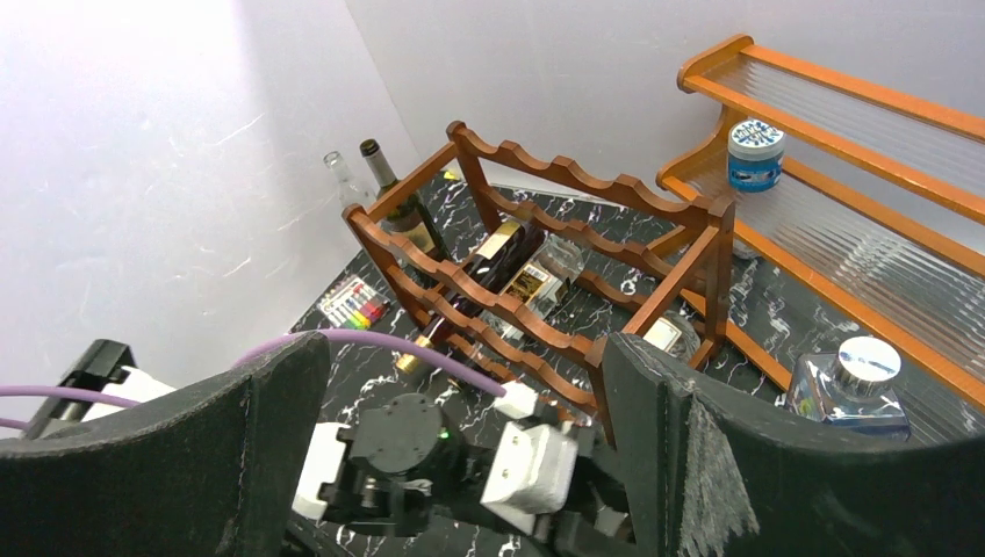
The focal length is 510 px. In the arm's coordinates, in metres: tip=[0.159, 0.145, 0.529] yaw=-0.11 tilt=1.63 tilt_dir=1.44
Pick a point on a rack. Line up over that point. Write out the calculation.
Rack: pixel (703, 221)
Going straight down, the gripper lands at: (585, 543)
Gap right in the picture: about 0.157 m
Gap up in the picture: about 0.316 m
Picture right, in the arm's axes = (cos(yaw), sin(yaw)) = (cos(-0.11), sin(-0.11)) = (0.994, -0.110)
Picture up, in the arm's axes = (-sin(yaw), cos(yaw)) = (0.110, 0.994)
Move = gap right * picture right + gap up * picture up = 0.157 * (0.994, -0.110) + 0.316 * (0.110, 0.994) = (0.191, 0.297) m
Target = tip + move = (0.159, 0.145) + (0.191, 0.297) = (0.350, 0.442) m
Distance to move = sqrt(0.191^2 + 0.297^2) = 0.353 m
Lined up already (within 0.02 m)? 0.353 >= 0.02, so no
